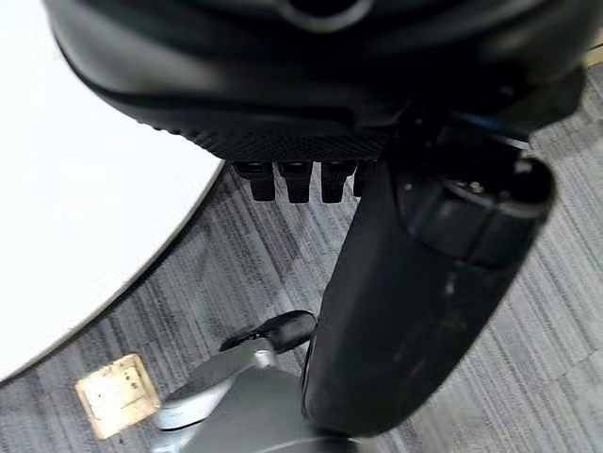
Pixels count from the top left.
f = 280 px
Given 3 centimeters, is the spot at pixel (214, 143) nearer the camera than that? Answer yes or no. no
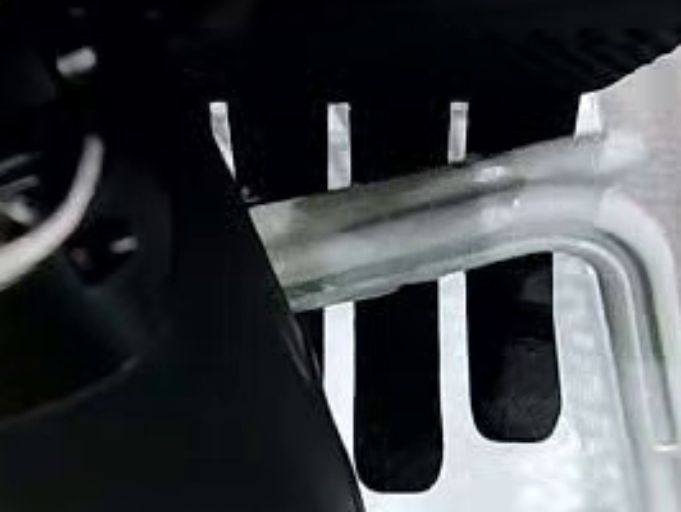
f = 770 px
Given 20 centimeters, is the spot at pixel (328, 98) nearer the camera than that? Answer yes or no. yes
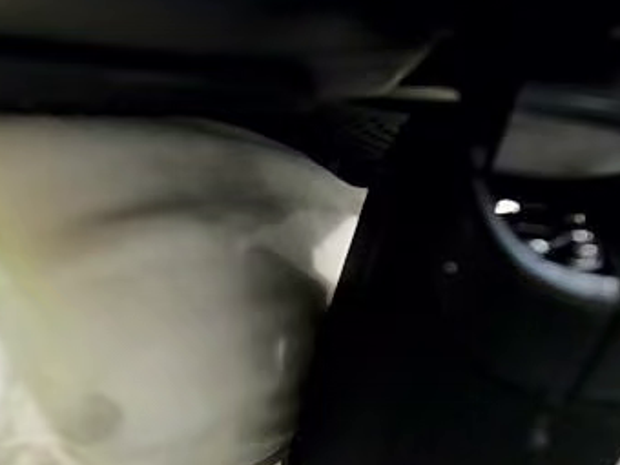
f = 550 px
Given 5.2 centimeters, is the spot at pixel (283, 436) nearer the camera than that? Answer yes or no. no
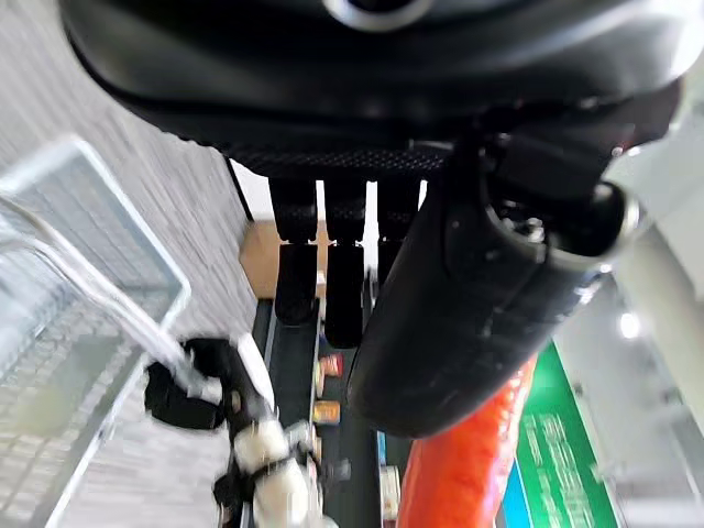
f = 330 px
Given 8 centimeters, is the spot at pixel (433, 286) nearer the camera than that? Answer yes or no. yes
